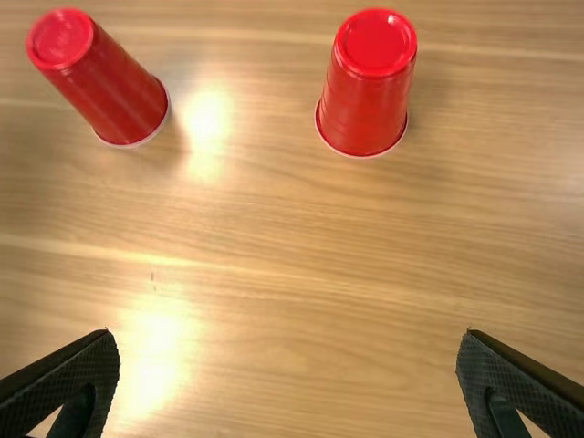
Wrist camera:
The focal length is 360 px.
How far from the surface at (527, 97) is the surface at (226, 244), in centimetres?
Roughly 35.0 centimetres
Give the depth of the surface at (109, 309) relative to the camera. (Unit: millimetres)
Roughly 359 millimetres
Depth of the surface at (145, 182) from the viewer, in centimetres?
Roughly 38.7 centimetres
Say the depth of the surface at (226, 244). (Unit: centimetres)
Roughly 36.3 centimetres
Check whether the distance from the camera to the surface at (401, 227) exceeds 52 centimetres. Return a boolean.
False
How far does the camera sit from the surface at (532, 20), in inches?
Roughly 15.2 inches
